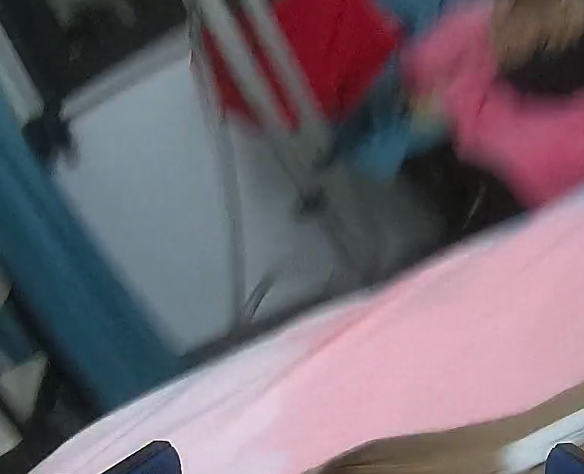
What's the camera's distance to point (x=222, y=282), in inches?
59.0 inches
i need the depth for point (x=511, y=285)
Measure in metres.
0.257 metres
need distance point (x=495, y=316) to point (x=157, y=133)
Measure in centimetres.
121.4 centimetres
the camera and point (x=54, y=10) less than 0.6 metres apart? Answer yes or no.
no
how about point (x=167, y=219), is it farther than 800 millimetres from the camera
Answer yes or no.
yes
